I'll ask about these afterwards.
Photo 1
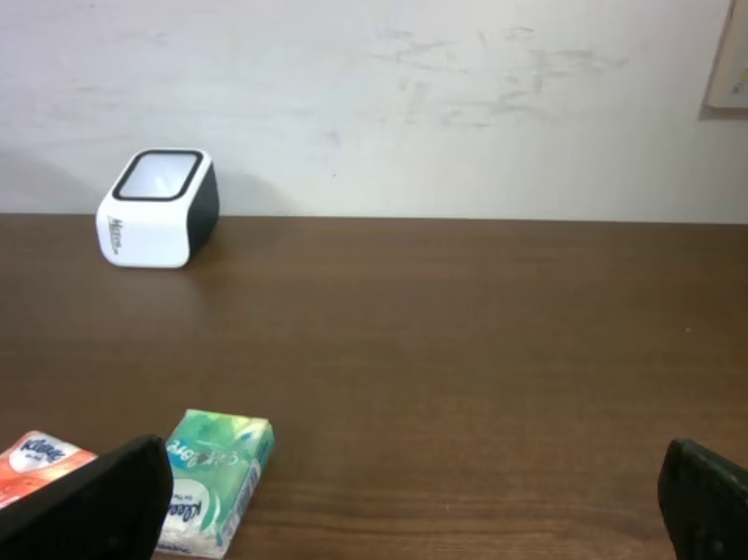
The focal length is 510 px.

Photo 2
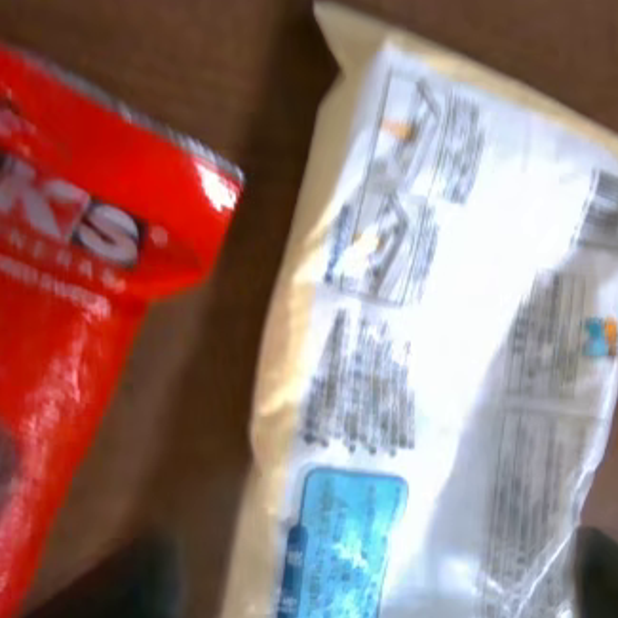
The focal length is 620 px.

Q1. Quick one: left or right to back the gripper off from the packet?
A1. Left.

